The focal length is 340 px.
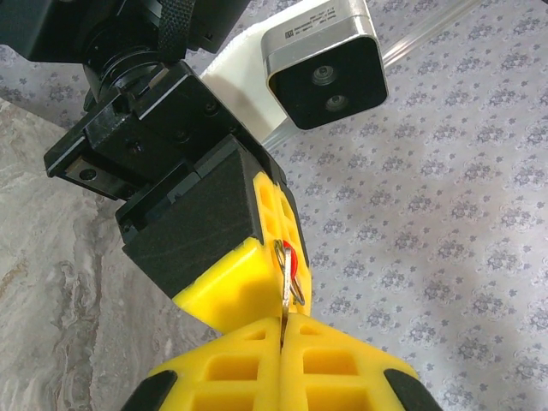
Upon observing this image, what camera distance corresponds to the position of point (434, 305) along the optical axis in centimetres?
66.1

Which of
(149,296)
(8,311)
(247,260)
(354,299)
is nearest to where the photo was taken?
(247,260)

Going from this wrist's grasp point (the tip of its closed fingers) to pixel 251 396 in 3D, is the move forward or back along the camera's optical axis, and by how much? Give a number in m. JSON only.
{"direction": "back", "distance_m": 0.036}

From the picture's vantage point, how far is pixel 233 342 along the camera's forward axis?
7.6 cm

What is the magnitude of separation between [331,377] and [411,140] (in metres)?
0.81

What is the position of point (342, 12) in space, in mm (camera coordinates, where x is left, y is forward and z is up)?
(-23, 115, 67)

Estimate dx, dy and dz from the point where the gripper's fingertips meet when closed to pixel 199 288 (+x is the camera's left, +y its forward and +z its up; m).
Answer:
(0.025, 0.011, 0.009)

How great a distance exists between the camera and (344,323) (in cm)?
73.5

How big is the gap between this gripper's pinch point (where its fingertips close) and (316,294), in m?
0.72

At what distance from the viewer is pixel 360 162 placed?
0.83m

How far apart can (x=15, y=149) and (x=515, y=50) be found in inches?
39.52

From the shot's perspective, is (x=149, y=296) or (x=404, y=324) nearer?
(x=149, y=296)

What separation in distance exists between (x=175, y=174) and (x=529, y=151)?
0.77 m

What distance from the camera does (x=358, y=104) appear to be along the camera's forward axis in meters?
0.14

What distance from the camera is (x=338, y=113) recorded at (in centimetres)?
14.2

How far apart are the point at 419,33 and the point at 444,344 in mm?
723

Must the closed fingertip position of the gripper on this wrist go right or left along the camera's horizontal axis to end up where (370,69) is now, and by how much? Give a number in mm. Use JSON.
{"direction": "right", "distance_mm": 34}

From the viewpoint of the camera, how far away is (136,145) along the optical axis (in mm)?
120

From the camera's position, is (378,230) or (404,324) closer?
(404,324)

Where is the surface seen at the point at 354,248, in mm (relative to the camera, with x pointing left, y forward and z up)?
(-183, 776, -99)

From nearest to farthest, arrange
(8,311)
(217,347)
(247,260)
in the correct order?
(217,347) → (247,260) → (8,311)

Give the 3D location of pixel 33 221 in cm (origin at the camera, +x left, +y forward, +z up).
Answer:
(36.2, 49.7, -2.3)

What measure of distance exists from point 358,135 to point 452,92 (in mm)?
233

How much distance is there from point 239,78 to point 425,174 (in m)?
0.70

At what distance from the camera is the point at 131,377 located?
49.2cm

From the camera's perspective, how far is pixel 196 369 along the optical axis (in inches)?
2.56

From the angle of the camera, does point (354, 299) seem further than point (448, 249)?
Yes
